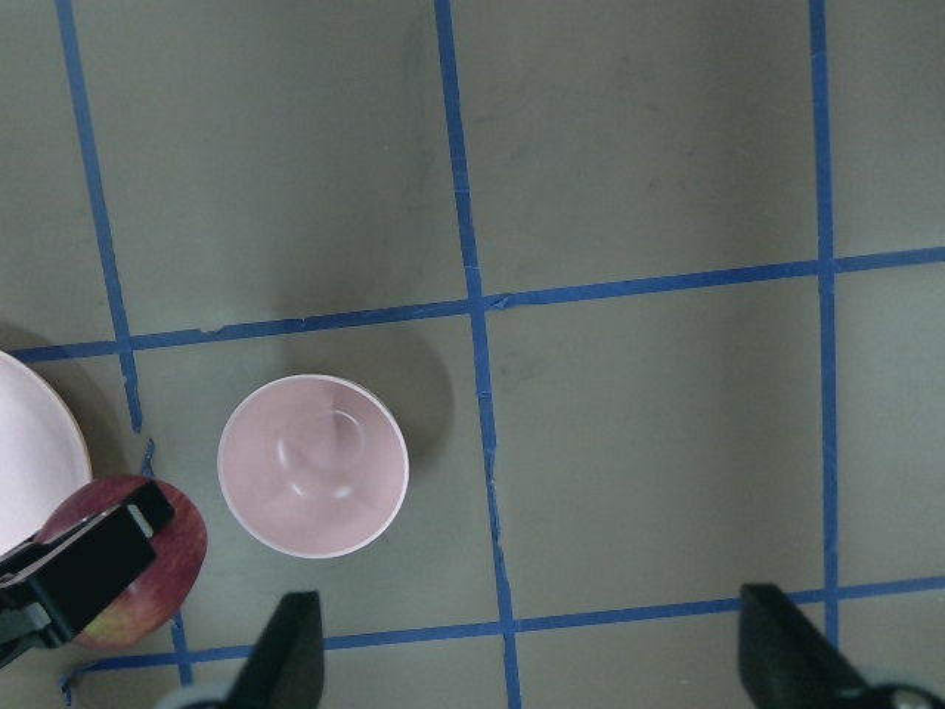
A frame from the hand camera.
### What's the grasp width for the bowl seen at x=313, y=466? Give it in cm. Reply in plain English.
Width-wise, the bowl seen at x=313, y=466 comes in at 12.0 cm.

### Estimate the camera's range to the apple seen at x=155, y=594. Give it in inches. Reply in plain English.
Along the camera's viewing axis, the apple seen at x=155, y=594 is 13.1 in out.

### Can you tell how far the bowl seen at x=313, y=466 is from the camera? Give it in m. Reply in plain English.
The range from the camera to the bowl seen at x=313, y=466 is 0.483 m.

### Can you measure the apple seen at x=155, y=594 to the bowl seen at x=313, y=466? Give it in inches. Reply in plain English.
Going straight from the apple seen at x=155, y=594 to the bowl seen at x=313, y=466 covers 6.3 in.

